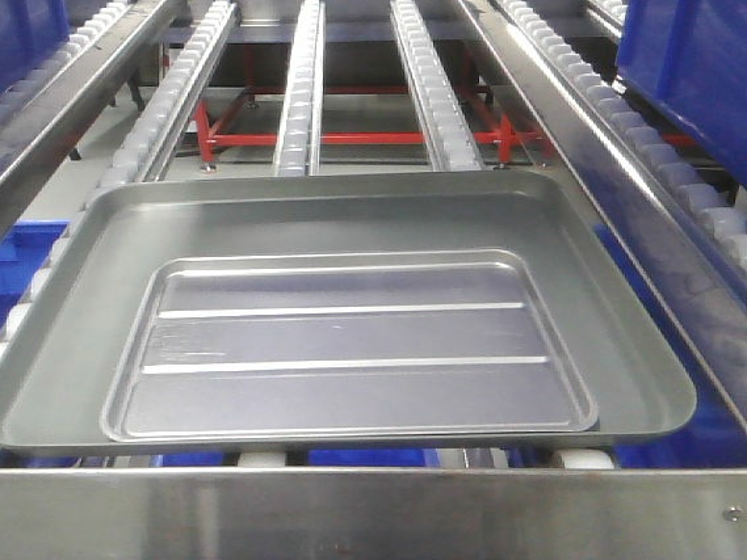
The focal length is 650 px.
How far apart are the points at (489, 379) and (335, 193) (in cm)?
21.4
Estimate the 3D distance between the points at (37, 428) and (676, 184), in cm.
50.2
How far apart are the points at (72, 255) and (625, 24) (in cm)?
60.8
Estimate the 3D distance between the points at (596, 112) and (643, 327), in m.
0.382
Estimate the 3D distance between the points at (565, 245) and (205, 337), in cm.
24.7
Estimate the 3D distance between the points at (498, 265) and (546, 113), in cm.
23.2
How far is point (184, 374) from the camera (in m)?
0.342
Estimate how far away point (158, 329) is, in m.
0.370
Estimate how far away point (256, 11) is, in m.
1.117
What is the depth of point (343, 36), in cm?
110.1
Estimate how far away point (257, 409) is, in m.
0.319
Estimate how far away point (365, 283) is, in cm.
40.2
